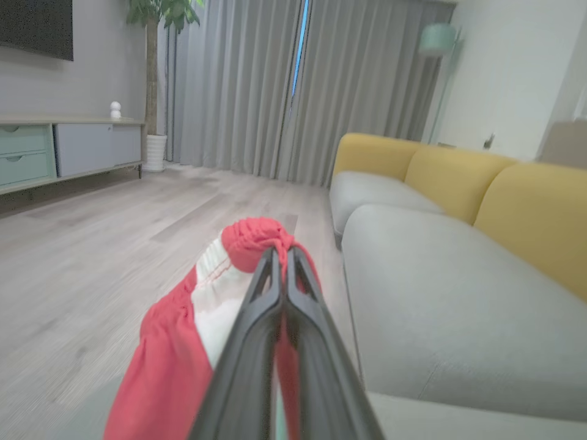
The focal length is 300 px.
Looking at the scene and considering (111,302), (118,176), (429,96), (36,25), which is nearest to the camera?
(111,302)

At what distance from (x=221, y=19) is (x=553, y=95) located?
3039mm

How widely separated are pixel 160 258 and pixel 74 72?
5.853 feet

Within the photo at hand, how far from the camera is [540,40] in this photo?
1704 millimetres

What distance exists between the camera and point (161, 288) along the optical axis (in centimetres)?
112.1

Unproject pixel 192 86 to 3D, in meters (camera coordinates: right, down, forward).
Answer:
(-1.127, -1.498, 3.357)

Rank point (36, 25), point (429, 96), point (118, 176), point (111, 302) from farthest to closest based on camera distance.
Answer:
point (429, 96)
point (118, 176)
point (36, 25)
point (111, 302)

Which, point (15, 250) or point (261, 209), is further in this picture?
point (261, 209)

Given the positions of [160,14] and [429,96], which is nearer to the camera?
[160,14]

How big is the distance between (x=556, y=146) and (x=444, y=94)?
1.685 metres

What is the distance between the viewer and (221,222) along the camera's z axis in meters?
1.920

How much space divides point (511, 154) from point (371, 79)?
1897 millimetres

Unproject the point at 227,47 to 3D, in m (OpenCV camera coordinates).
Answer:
(-0.710, -1.858, 3.257)

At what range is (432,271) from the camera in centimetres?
79.2

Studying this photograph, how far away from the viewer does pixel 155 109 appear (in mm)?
2829

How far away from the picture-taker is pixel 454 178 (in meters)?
1.768

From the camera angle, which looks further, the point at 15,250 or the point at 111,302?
the point at 15,250

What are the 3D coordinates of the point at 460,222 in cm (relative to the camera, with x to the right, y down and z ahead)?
(76.3, 1.4, 139.2)

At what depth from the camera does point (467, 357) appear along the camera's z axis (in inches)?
20.51

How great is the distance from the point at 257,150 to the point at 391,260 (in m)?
2.886

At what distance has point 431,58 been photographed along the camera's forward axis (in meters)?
3.180

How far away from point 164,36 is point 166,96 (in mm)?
590

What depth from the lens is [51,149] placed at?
1654mm
